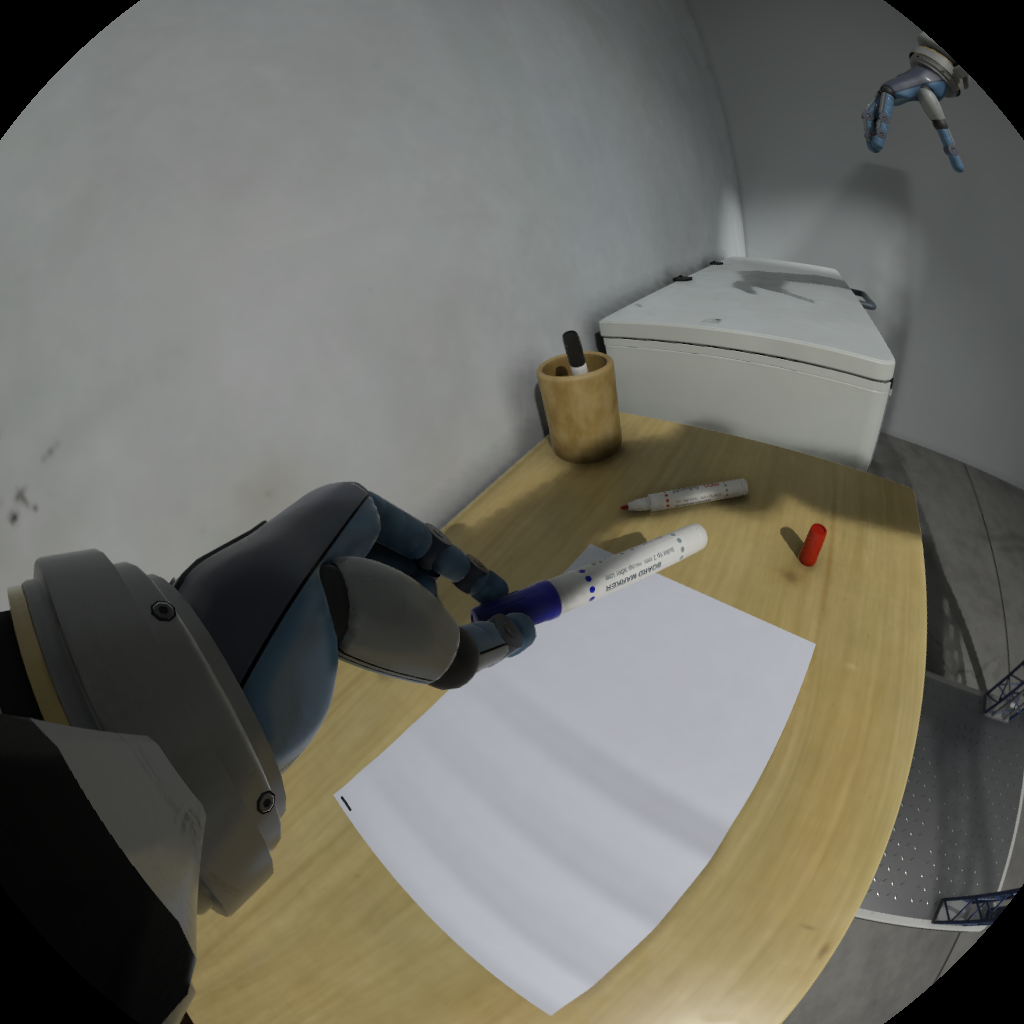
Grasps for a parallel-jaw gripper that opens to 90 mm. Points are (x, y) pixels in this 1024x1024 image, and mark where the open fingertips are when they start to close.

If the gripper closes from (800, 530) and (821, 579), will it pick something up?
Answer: Yes

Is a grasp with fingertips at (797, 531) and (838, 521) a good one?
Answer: No

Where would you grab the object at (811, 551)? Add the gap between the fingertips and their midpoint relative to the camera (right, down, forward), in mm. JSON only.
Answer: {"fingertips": [[791, 545], [827, 563]], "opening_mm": 37, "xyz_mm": [246, 35, 247]}

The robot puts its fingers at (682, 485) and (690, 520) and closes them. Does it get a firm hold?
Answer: Yes

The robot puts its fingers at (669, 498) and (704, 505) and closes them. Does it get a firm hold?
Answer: No

